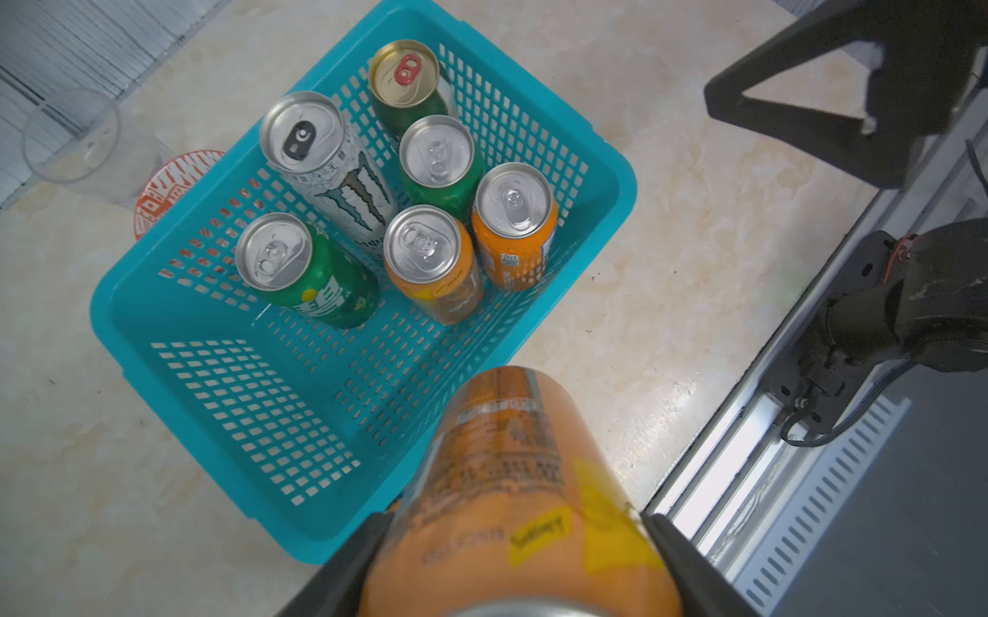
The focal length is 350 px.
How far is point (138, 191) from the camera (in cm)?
31.7
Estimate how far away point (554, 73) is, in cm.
38.9
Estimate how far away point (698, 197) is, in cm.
36.6
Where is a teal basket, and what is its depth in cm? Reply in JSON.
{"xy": [106, 299], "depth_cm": 24.8}
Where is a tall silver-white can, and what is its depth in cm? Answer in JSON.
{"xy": [330, 170], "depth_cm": 22.0}
